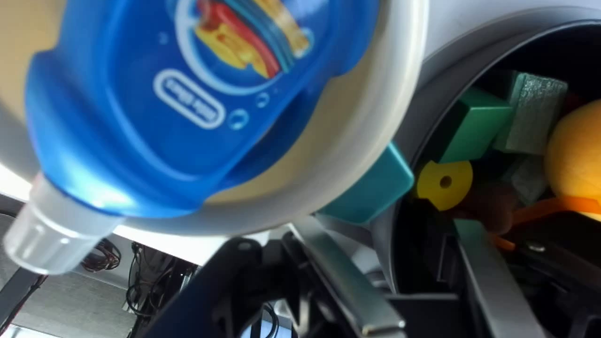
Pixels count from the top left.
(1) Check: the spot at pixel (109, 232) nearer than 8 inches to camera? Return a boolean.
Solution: True
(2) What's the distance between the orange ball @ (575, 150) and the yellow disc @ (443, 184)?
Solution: 2.4 inches.
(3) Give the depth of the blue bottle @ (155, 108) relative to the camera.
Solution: 3.0 inches.
